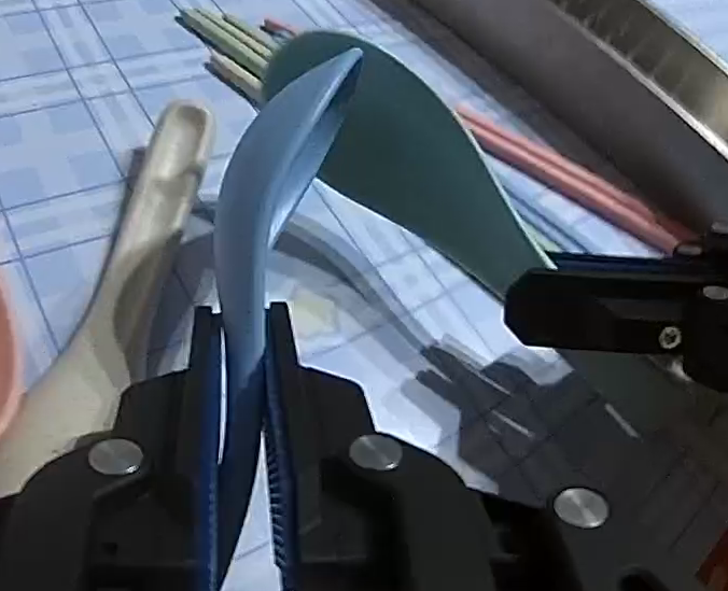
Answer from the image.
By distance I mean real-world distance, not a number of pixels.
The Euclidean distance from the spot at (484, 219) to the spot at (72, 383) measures 0.098 m.
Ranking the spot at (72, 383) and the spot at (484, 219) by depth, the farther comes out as the spot at (484, 219).
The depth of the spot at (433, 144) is 0.149 m.
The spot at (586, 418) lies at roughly 0.179 m from the camera.
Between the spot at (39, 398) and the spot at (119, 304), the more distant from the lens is the spot at (119, 304).
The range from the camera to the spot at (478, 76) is 0.261 m.
